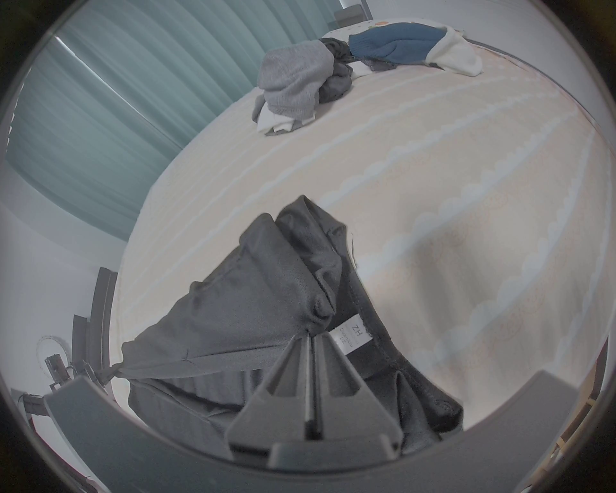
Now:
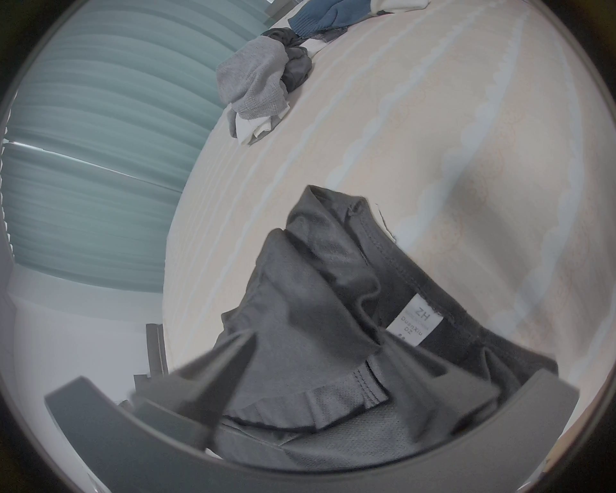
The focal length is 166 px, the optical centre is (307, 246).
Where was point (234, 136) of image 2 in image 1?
[254, 120]
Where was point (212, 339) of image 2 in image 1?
[168, 302]
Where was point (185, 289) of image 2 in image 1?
[154, 246]
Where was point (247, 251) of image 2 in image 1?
[230, 232]
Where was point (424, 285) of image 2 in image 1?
[366, 309]
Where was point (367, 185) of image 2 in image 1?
[351, 216]
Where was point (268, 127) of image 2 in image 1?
[288, 127]
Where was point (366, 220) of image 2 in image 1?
[340, 243]
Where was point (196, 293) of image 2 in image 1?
[164, 254]
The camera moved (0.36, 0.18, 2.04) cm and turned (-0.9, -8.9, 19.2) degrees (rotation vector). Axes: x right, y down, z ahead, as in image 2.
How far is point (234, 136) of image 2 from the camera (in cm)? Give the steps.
In image 1: (254, 120)
Lens distortion: too large to triangulate
Estimated depth ≈ 33.7 cm
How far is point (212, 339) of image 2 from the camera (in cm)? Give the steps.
In image 1: (168, 302)
Lens distortion: too large to triangulate
Estimated depth ≈ 23.6 cm
